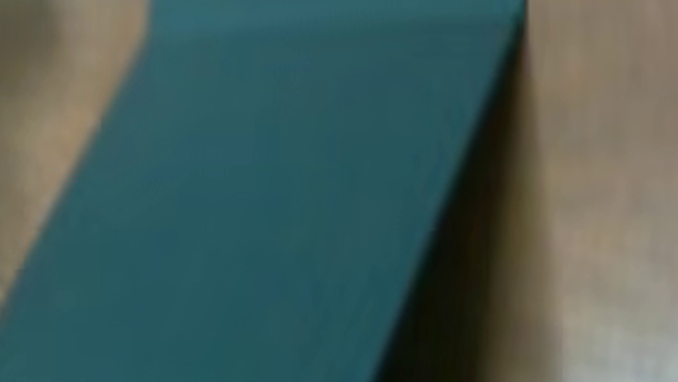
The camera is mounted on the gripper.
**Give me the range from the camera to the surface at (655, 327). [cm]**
21.5 centimetres.

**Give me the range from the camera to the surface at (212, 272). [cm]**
26.2 centimetres.

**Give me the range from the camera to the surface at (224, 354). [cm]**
24.0 centimetres.

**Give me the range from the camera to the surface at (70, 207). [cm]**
33.8 centimetres.

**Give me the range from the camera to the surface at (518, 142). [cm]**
24.3 centimetres.

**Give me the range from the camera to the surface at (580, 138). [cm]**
23.0 centimetres.

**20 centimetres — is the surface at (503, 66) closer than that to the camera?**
No.

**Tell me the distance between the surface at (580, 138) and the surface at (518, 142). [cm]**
1.9 centimetres.

